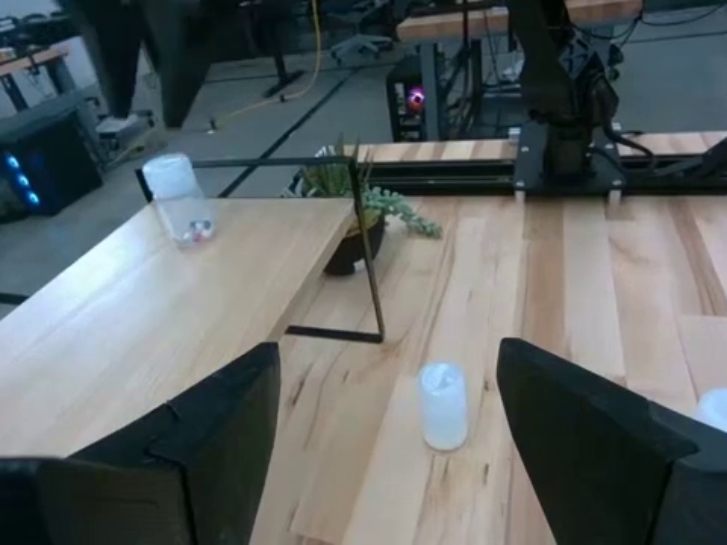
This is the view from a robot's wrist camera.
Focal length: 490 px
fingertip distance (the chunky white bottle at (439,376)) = 238 mm
